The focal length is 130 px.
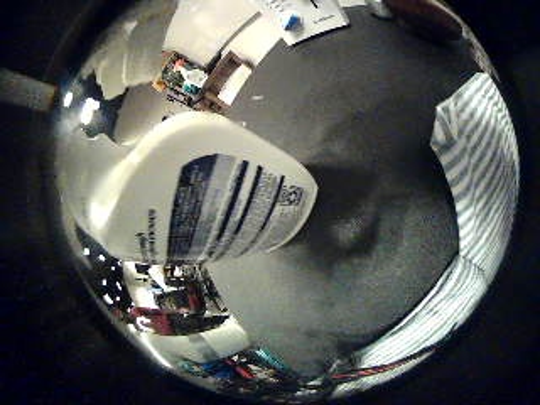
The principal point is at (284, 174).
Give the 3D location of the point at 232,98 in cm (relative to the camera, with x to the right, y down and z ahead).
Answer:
(-37.7, -48.3, 73.0)

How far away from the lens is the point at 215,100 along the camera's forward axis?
800mm

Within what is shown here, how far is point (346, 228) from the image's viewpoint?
0.098 meters

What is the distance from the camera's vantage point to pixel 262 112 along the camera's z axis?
22.3 cm

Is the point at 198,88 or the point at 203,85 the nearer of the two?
the point at 203,85

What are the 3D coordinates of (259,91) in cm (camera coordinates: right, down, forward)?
(-6.8, -18.3, 26.0)

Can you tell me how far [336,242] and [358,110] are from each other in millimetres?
135

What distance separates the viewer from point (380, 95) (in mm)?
106

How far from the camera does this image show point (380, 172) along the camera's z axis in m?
0.094

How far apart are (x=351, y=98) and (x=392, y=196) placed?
0.376 ft

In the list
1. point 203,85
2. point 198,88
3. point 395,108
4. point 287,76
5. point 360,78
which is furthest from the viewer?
point 198,88

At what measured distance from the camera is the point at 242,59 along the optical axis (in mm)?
831

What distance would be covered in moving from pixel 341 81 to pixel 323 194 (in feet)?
0.490

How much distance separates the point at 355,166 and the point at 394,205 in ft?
0.159

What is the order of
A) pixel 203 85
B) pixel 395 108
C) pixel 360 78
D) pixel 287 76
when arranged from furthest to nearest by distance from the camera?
pixel 203 85 > pixel 287 76 > pixel 360 78 > pixel 395 108

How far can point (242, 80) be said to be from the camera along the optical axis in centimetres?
70.3

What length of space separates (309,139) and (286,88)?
12.8 centimetres

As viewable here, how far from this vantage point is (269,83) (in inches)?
9.66

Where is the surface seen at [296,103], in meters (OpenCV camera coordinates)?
(0.012, -0.101, 0.177)

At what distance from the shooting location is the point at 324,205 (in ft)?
0.380

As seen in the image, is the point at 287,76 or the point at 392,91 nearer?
the point at 392,91

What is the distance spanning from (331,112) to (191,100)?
3438 millimetres

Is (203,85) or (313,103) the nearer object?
(313,103)
